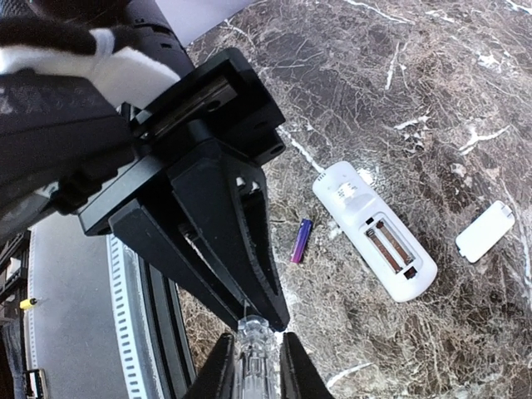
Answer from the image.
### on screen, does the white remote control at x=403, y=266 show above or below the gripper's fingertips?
Above.

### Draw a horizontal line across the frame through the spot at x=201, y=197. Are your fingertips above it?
No.

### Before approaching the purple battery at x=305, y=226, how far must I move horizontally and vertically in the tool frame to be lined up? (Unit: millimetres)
43 mm to the right, then 49 mm down.

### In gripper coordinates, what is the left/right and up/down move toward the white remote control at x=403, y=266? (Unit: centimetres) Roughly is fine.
12 cm to the right, then 5 cm down.

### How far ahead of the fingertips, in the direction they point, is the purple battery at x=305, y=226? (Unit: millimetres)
167 mm.

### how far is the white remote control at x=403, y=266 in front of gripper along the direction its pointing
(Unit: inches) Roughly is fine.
4 in.

